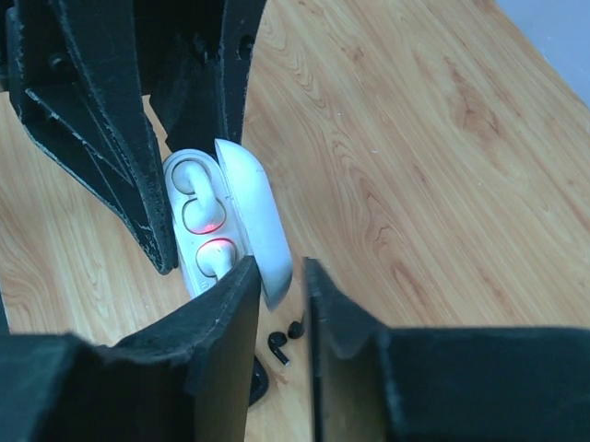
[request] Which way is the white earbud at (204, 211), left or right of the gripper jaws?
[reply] left
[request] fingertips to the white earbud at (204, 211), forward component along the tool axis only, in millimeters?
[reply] 9
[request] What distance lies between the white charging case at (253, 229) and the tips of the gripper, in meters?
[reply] 0.023
